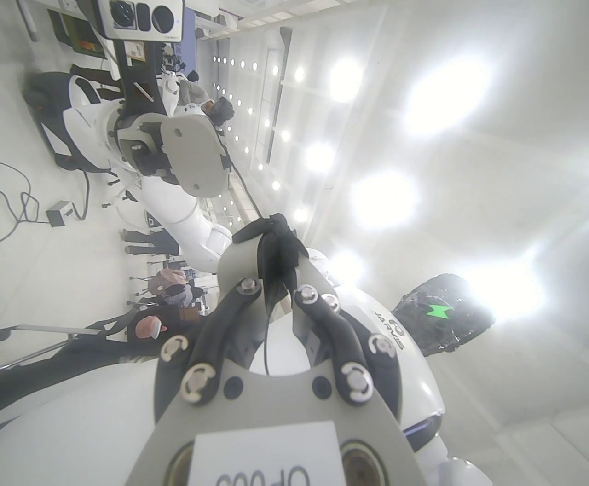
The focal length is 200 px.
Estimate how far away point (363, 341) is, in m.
0.07
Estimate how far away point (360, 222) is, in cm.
438.1
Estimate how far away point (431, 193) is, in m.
3.34
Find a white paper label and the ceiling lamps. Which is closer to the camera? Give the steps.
White paper label: at (263, 453), depth ≈ 4.7 cm
Ceiling lamps: at (443, 94), depth ≈ 305.3 cm
Compare the depths: 4.7 < 305.3
Closer to the camera: white paper label
